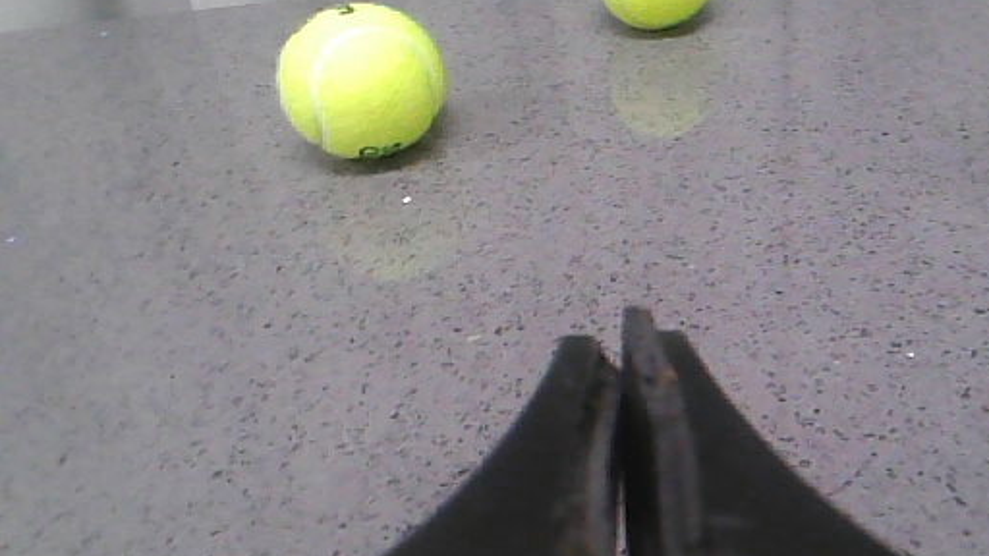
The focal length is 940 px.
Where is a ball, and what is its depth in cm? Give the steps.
Pixel: (360, 70)
Endpoints: (304, 24), (418, 138)
Apparent size = √((418 - 304)² + (138 - 24)²) = 161 px
Real size ≈ 6.8 cm
Distance from the camera = focal length × real size / apparent size = 940 × 6.8 / 161 = 39.7 cm
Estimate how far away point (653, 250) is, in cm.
34.9
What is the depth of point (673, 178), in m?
0.393
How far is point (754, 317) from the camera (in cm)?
30.9
